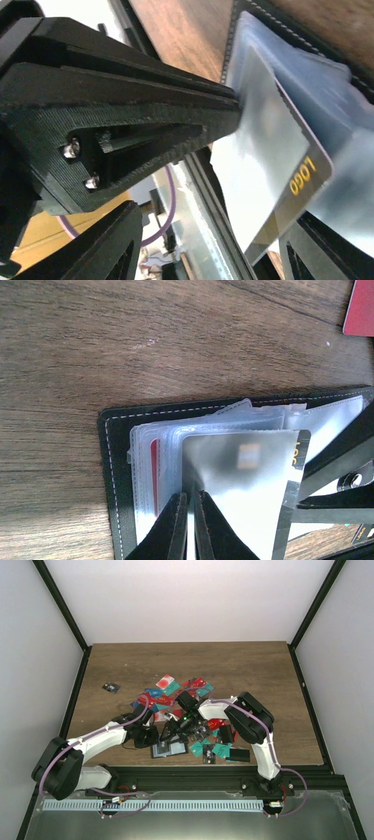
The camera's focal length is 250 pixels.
In image space, the end effector points at the dark credit card @ x=301, y=176 after moving up.
To bring the tool in line with the dark credit card @ x=301, y=176, nudge it right.
